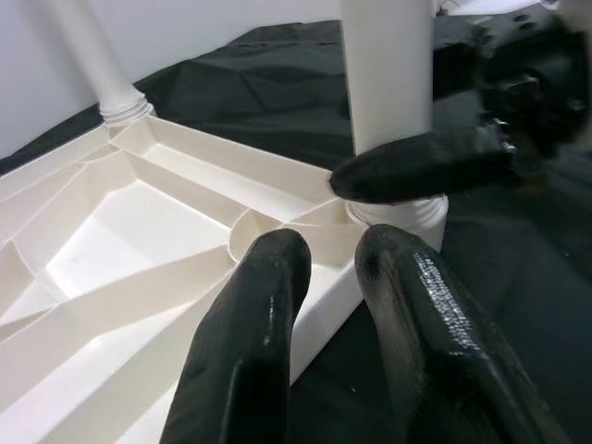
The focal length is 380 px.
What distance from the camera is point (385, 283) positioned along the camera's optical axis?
77 millimetres

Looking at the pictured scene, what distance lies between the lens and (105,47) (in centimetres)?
35.6

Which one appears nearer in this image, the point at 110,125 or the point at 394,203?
the point at 394,203

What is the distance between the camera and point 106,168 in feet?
1.078

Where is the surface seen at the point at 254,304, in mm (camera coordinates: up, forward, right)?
(-14, 64, -8)

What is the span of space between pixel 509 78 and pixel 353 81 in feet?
0.207

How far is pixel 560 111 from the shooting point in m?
0.151

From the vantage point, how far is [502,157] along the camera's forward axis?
5.77 inches

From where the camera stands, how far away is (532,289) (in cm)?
19.2

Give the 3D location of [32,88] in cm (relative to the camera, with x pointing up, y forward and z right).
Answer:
(15.0, 42.2, -29.9)

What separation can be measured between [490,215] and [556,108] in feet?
0.318

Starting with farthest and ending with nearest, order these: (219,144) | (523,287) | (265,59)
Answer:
(265,59) → (219,144) → (523,287)

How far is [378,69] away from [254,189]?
16.3cm

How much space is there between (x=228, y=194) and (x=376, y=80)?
17.0 centimetres

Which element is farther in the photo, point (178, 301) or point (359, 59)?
point (178, 301)

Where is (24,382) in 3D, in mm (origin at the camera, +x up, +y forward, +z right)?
(-81, 190, -138)

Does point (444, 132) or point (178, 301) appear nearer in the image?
point (444, 132)

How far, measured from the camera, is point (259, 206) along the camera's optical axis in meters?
0.284

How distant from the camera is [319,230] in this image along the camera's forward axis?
220mm

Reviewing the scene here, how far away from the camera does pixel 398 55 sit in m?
0.155

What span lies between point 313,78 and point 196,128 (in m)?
0.144

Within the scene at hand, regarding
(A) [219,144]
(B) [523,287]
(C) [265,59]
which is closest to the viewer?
(B) [523,287]
